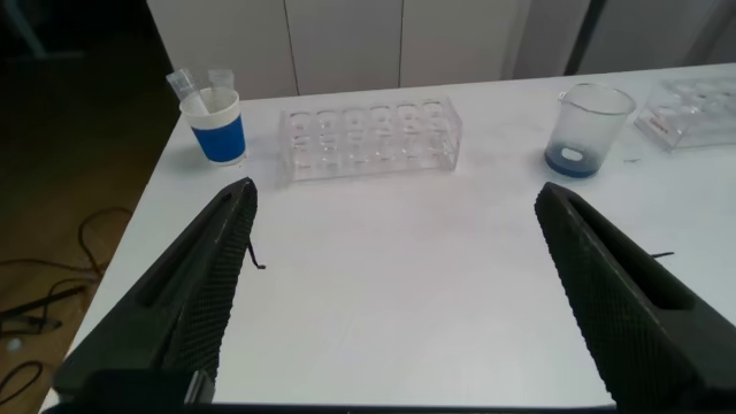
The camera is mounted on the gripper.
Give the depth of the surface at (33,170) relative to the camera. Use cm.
I'd say 183.4 cm.
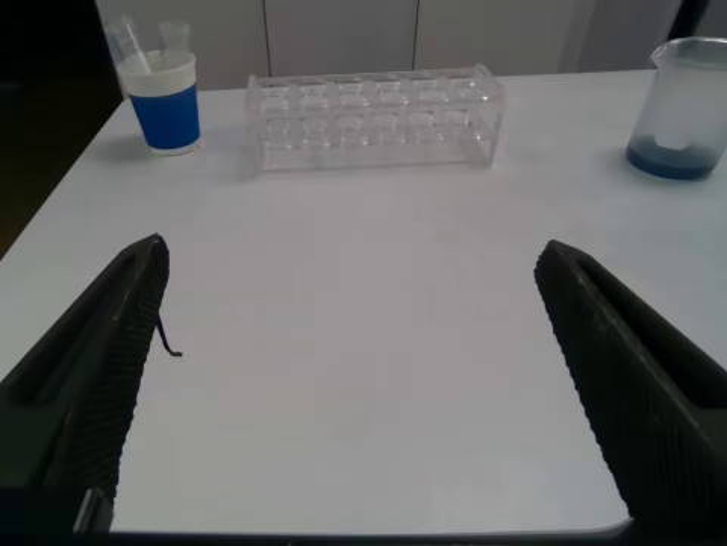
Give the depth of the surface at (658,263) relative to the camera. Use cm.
I'd say 39.2 cm.
